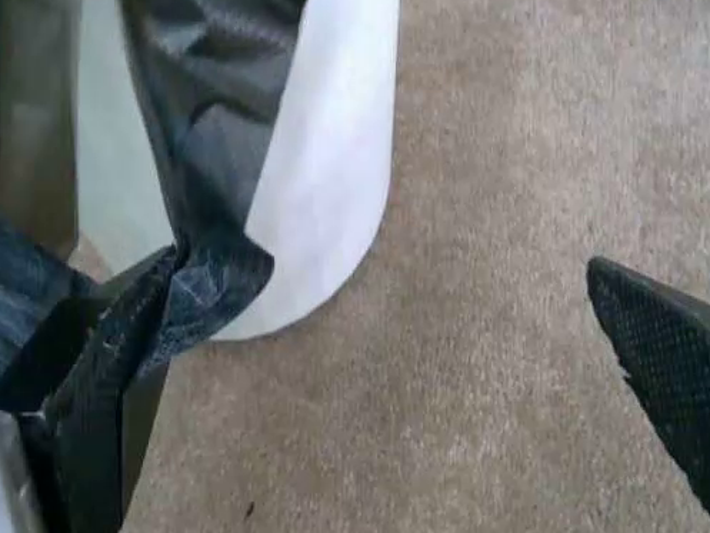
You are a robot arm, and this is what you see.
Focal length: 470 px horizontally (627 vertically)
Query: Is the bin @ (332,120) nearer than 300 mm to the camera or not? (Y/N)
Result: Y
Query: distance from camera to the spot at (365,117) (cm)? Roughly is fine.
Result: 24
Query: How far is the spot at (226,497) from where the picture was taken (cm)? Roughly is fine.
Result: 26
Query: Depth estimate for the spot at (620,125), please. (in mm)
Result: 358
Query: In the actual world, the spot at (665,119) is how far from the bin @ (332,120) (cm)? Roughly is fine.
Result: 28
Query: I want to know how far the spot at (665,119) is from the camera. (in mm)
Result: 355
